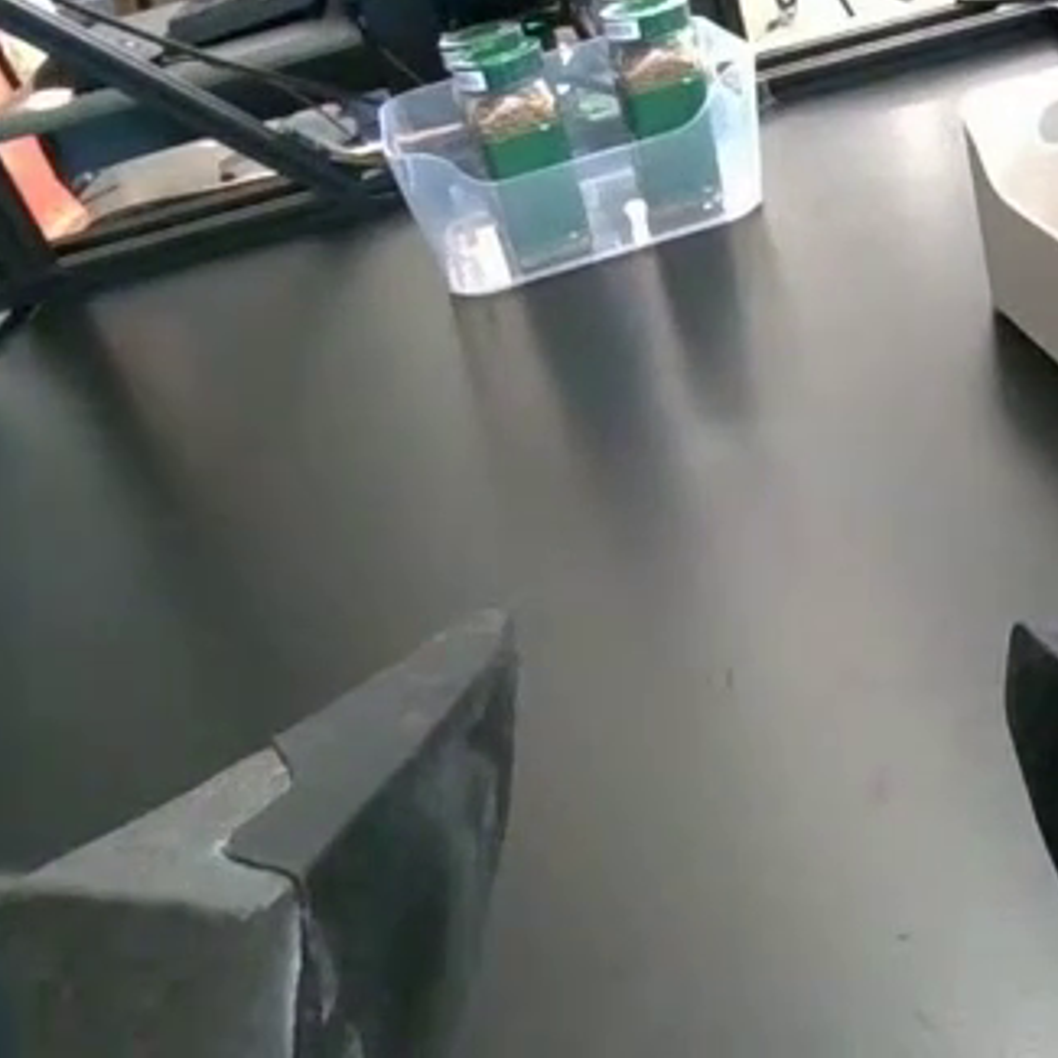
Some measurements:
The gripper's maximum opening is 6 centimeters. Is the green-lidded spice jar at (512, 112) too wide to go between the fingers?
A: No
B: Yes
A
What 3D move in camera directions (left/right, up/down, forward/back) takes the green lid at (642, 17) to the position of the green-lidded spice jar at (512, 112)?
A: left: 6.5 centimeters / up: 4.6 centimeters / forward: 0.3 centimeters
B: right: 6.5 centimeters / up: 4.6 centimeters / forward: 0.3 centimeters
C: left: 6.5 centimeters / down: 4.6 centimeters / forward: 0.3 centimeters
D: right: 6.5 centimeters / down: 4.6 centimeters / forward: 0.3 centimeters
C
